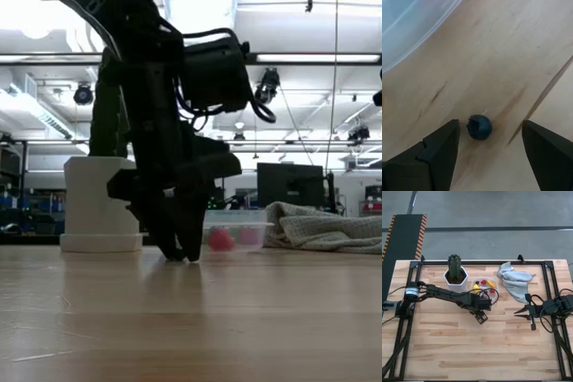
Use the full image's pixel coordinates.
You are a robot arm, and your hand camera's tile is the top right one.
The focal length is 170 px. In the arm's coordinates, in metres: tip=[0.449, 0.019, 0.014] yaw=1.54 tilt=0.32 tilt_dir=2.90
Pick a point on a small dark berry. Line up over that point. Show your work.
Small dark berry: pixel (479, 127)
Where the gripper would land: (491, 127)
Gap right in the picture ≈ -0.008 m
Gap up in the picture ≈ 0.001 m
Picture right, in the arm's axes = (cos(yaw), sin(yaw)) = (cos(1.54), sin(1.54)) = (0.031, 1.000)
Picture up, in the arm's axes = (-sin(yaw), cos(yaw)) = (-1.000, 0.031)
Move = gap right × picture right + gap up × picture up = -0.008 × (0.031, 1.000) + 0.001 × (-1.000, 0.031) = (-0.001, -0.008) m
New position = tip + move = (0.449, 0.019) + (-0.001, -0.008) = (0.448, 0.011) m
Distance to move = √((-0.001)² + (-0.008)²) = 0.008 m
Lined up before moving (within 0.02 m)? 0.008 < 0.02, so yes
